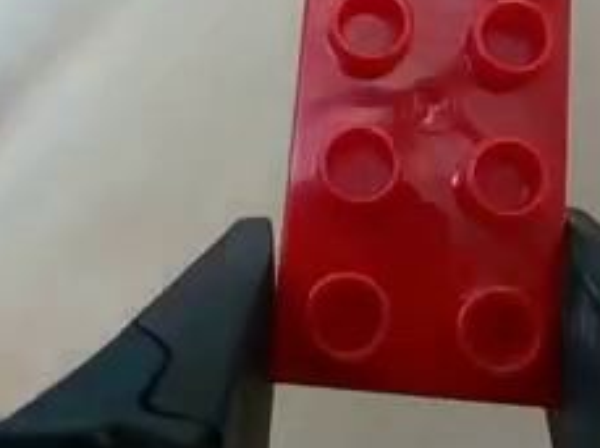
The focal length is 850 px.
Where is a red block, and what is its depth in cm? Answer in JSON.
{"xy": [417, 302], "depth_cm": 8.8}
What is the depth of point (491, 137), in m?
0.092
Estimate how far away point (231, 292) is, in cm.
8.1
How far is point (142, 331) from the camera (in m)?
0.073
